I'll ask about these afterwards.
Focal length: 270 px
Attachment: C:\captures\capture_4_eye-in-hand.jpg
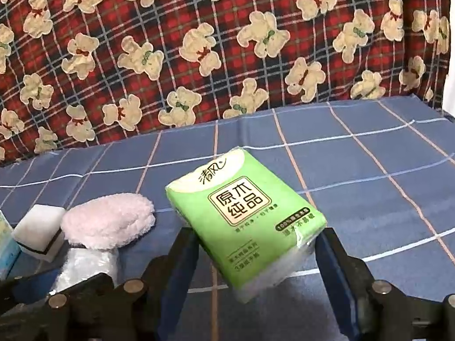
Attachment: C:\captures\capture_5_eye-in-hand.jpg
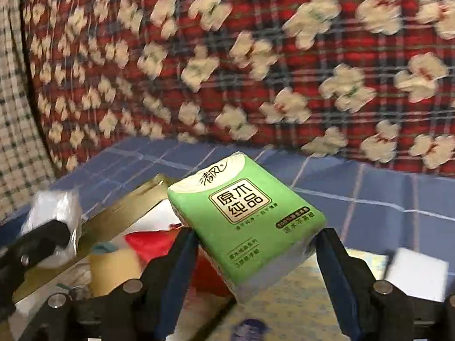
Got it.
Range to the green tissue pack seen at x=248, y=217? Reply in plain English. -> 11.3 centimetres or so.
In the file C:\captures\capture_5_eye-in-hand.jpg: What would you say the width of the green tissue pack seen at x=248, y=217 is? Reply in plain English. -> It measures about 4.7 centimetres.
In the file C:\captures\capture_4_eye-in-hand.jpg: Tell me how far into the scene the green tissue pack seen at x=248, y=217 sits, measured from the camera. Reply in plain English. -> The camera is 11.2 centimetres from the green tissue pack seen at x=248, y=217.
